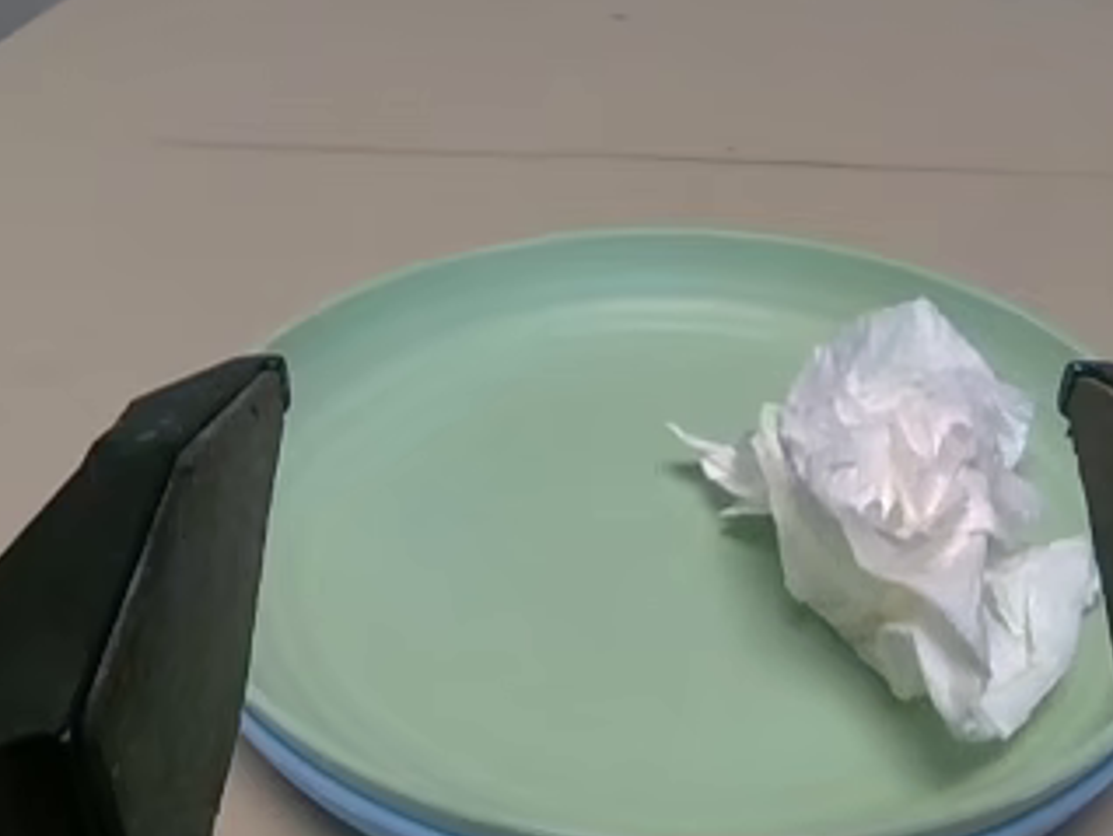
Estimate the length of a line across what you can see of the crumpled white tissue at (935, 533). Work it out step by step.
Physical size ≈ 6.8 cm
Edges: (810, 361), (1051, 692)
Size in pixels = √((1051 - 810)² + (692 - 361)²) = 409 px
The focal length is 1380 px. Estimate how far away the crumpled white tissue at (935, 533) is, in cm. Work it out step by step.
Distance from the camera = focal length · physical size / size in pixels = 1380 · 6.8 / 409 = 22.9 cm
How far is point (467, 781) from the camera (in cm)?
21.4
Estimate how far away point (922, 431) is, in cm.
23.0
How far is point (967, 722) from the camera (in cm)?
20.6
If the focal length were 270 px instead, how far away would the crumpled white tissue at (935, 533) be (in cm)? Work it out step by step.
Distance from the camera = focal length · physical size / size in pixels = 270 · 6.8 / 409 = 4.5 cm
